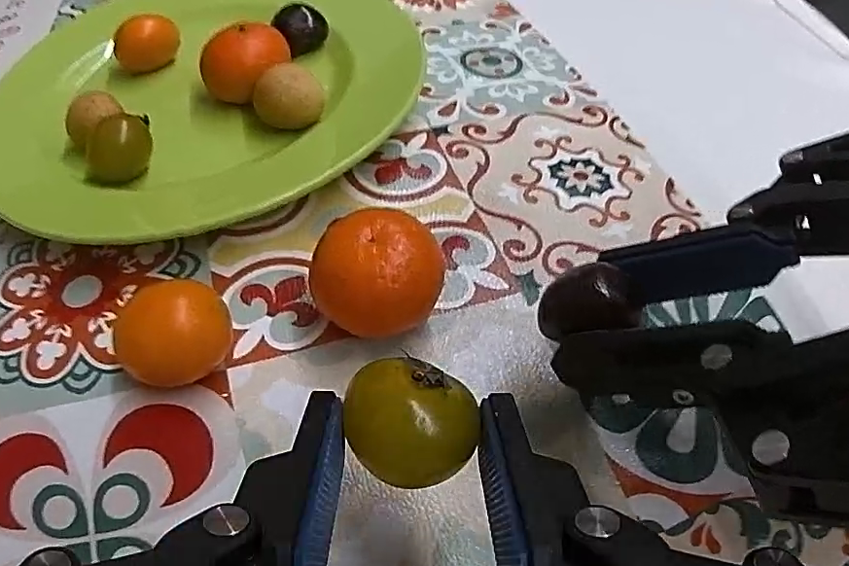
Could you estimate how far the green plate located at (29, 172) is from the camera? Reply in plain English. About 213 mm.
Could you tell me how far apart the green tomato located at (413, 422) and the green plate located at (29, 172) really are? Reply in plain English. Somewhere around 202 mm.
Edge to edge, how wide is the green tomato located at (413, 422)? Reply in plain English. I'd say 29 mm.
